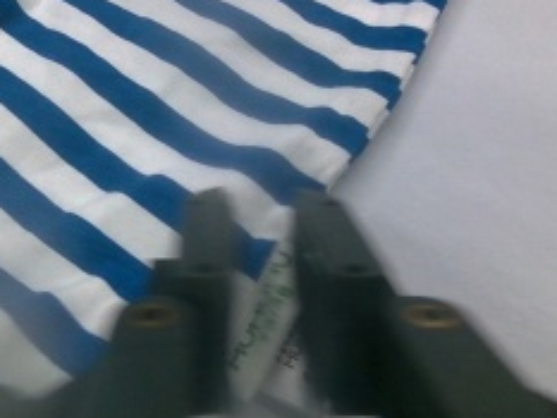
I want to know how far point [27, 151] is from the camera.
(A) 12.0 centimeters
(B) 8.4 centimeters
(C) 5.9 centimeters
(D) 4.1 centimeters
(A)
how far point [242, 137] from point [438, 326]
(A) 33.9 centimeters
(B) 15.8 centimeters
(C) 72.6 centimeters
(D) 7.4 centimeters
(D)
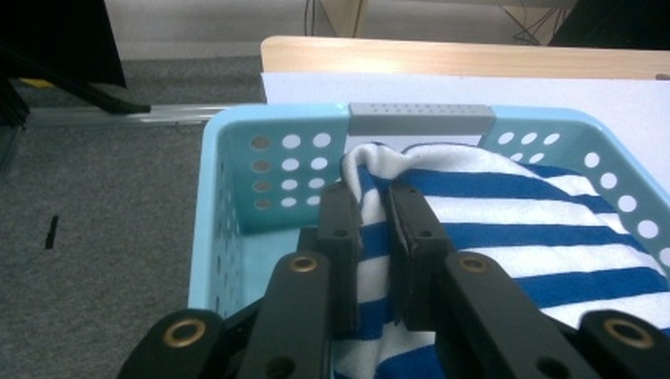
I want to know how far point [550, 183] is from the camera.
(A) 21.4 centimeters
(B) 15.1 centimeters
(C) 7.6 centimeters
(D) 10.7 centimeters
(B)
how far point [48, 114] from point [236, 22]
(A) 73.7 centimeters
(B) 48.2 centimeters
(A)
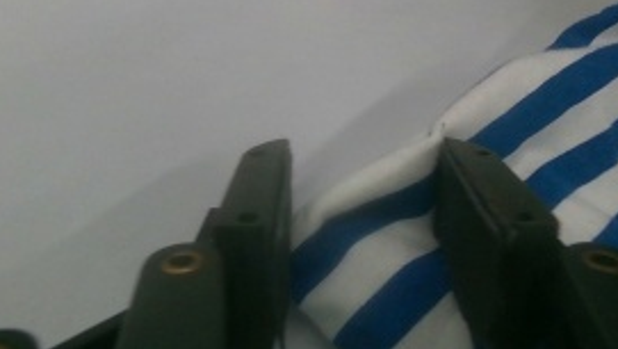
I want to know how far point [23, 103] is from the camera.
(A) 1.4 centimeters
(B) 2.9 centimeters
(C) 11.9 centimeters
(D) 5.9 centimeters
(C)
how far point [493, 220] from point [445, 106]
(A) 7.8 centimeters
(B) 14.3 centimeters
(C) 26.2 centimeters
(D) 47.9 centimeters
(A)
